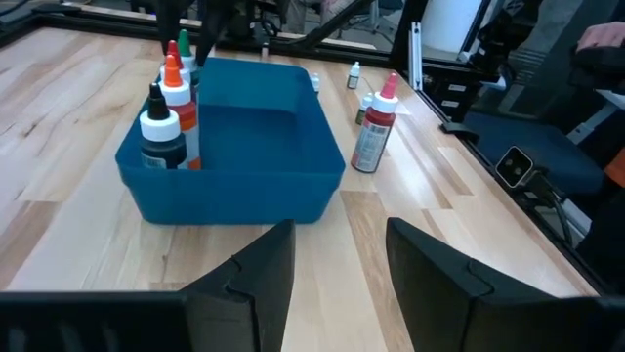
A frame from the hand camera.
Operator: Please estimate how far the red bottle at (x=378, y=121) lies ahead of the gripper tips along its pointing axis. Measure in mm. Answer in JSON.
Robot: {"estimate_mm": 260}
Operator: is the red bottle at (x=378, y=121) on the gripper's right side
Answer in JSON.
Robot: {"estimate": true}
